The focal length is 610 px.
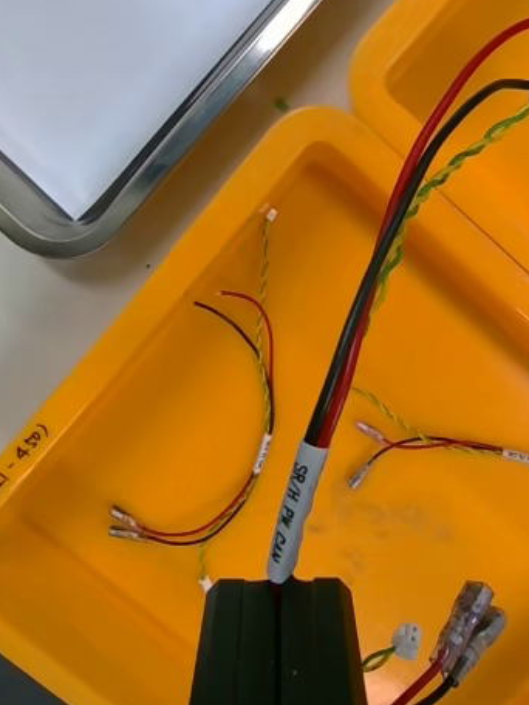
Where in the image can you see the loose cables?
(263, 453)

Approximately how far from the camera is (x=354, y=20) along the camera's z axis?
29.5cm

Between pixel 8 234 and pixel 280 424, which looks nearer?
pixel 8 234

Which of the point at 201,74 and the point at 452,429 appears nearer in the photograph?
the point at 201,74

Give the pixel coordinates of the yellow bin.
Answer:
[126,395]

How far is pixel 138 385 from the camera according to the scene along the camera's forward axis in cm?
34.6

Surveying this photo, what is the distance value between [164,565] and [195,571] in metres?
0.019

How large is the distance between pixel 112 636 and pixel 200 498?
88 millimetres

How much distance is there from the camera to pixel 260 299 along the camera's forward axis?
1.079 feet

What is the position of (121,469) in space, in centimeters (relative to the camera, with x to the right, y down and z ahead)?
(-8.2, 6.6, 35.9)

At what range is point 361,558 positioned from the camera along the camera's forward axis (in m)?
0.364

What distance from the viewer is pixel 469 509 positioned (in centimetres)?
35.3

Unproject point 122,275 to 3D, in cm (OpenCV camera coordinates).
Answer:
(-7.8, -4.2, 33.6)

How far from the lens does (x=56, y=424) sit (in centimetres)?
28.5

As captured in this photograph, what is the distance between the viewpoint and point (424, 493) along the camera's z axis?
35.2 centimetres

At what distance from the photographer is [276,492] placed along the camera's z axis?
14.02 inches

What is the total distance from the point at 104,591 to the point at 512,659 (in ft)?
0.810

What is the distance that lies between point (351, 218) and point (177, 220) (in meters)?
0.093

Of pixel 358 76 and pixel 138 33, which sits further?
pixel 138 33
